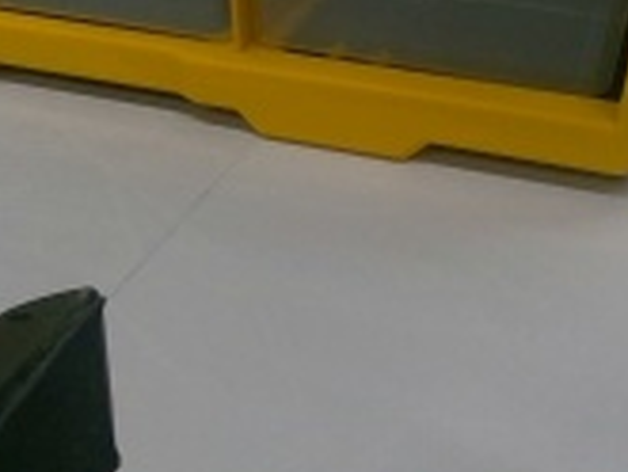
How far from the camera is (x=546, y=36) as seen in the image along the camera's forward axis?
9.49 inches

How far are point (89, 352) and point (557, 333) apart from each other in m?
0.141

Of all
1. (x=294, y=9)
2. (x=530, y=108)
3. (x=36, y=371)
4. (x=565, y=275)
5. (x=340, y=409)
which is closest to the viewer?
(x=36, y=371)

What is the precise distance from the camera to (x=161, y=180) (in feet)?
0.867

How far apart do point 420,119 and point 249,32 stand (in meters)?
0.063

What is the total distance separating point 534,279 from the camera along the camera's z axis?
0.728 ft

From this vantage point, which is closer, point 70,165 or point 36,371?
point 36,371

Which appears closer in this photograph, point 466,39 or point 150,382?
point 150,382

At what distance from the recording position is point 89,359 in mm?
93

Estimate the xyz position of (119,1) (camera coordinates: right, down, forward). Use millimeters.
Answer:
(-64, -77, 286)

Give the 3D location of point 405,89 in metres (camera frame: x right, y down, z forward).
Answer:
(0.028, -0.044, 0.254)

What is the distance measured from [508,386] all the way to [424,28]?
11.6 centimetres

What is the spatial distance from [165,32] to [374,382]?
0.505 feet

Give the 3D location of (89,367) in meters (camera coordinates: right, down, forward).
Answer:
(-0.025, 0.015, 0.093)

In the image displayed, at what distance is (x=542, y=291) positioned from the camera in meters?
0.218

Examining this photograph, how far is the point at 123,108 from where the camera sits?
0.303 meters

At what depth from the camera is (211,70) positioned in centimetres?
27.4

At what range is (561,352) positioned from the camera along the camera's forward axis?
0.199 m

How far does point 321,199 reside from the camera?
0.254m

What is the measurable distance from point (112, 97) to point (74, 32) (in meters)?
0.028

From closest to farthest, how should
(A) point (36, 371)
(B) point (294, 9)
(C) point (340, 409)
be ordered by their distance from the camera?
(A) point (36, 371) → (C) point (340, 409) → (B) point (294, 9)

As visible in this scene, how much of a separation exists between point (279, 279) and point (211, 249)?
2.4cm

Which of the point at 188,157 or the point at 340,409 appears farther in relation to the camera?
the point at 188,157
